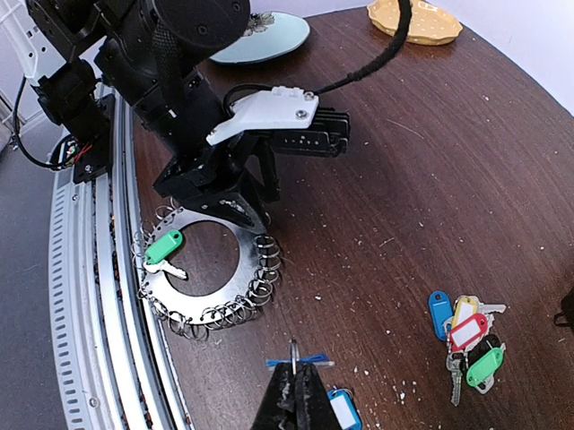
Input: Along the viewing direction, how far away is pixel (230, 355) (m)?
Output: about 0.254 meters
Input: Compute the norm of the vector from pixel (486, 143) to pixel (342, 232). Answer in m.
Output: about 0.242 meters
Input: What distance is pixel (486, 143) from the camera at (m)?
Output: about 0.343 meters
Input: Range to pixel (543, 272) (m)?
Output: about 0.252 meters
